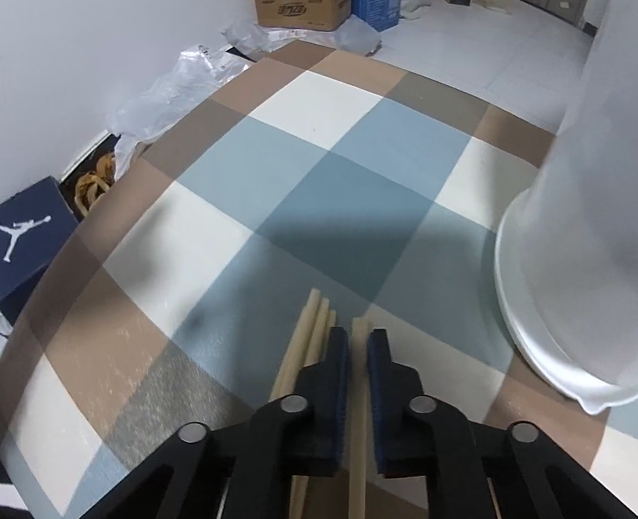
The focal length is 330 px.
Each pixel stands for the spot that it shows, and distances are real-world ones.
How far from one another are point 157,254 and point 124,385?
66 millimetres

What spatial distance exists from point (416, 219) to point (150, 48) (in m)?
0.938

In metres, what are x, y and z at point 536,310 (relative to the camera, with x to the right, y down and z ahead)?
(0.078, 0.019, 0.099)

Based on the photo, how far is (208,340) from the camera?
13.2 centimetres

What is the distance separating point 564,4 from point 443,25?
1160mm

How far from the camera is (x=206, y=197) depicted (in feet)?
0.546

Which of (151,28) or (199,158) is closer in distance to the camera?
(199,158)

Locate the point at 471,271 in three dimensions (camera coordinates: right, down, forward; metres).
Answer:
(0.068, 0.006, 0.137)

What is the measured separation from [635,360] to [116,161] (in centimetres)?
84.8

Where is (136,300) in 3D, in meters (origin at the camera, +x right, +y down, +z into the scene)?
(-0.089, 0.020, 0.142)

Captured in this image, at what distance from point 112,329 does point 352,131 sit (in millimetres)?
168

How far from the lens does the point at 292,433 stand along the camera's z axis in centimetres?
7.2

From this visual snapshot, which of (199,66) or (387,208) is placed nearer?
(387,208)

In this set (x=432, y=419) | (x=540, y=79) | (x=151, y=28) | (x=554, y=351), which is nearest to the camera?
(x=432, y=419)

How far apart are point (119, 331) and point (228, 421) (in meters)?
0.069

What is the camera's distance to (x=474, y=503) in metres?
0.043

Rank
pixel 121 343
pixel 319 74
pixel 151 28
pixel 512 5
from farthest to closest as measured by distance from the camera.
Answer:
pixel 512 5, pixel 151 28, pixel 319 74, pixel 121 343

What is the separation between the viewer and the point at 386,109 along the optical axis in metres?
0.190

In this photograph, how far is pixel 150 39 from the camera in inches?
26.49

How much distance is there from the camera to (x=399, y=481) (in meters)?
0.100

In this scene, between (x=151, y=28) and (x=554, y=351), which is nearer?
(x=554, y=351)

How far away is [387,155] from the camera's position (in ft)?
0.563

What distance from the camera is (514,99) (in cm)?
82.2
